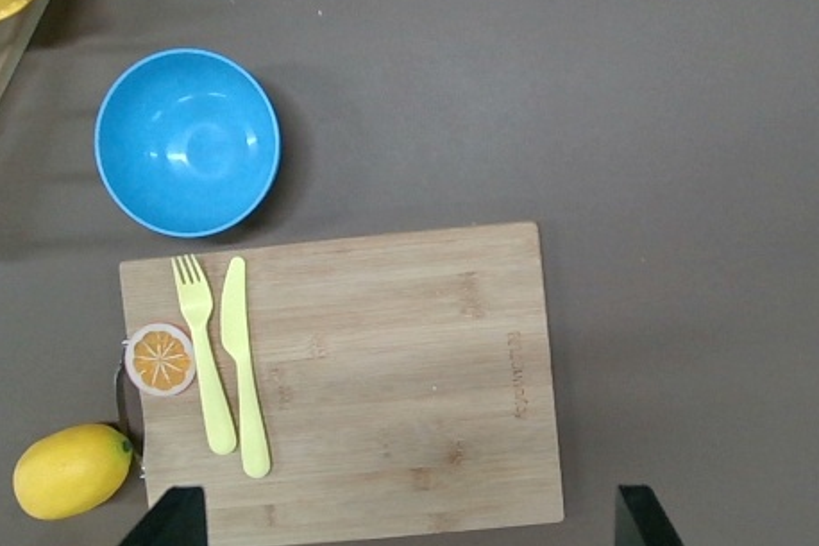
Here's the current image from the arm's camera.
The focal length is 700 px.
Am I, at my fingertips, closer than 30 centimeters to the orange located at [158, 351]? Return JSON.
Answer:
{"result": false}
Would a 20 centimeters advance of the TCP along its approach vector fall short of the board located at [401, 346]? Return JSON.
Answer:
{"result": true}
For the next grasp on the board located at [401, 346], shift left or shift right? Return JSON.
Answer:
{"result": "left"}
